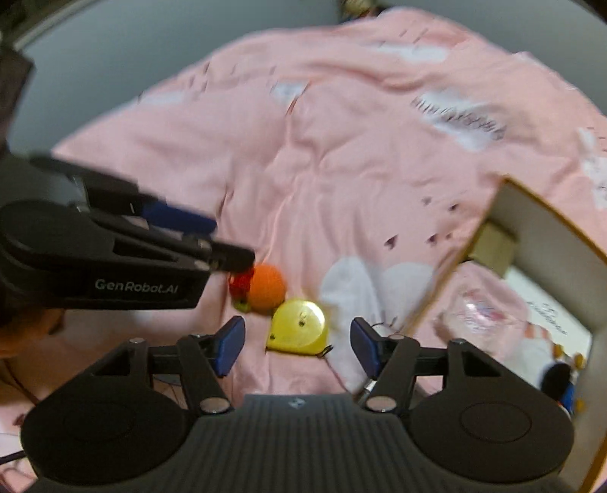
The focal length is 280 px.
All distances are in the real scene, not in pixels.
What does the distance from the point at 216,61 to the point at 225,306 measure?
51.4cm

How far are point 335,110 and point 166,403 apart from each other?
1.349ft

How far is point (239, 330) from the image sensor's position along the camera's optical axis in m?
0.12

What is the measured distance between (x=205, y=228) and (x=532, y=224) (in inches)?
11.55

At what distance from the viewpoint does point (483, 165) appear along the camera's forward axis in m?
0.35

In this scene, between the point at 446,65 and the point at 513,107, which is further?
the point at 446,65

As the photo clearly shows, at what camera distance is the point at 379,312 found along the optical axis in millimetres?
260

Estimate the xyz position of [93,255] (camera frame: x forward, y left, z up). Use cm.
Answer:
(7.3, 6.5, 0.0)

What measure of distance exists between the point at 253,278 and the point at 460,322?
17.9 cm

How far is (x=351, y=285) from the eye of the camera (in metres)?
0.27

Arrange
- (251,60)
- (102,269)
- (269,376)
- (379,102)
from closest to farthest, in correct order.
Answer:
(102,269)
(269,376)
(379,102)
(251,60)

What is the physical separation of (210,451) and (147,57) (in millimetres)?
1484

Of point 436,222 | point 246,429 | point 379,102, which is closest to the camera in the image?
point 246,429

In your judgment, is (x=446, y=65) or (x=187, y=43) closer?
(x=446, y=65)

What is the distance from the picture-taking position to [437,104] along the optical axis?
39.8cm

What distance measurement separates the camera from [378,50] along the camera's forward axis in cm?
44.5

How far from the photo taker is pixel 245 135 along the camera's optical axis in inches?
12.61

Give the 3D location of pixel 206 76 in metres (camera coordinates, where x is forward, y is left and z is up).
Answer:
(0.471, 0.185, 0.360)

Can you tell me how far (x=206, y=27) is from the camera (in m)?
1.04

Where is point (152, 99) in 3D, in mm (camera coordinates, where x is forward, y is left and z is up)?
(408, 264, 281)

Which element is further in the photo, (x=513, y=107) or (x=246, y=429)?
(x=513, y=107)

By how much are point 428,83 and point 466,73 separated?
0.08 metres

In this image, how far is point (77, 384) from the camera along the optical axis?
0.168 feet
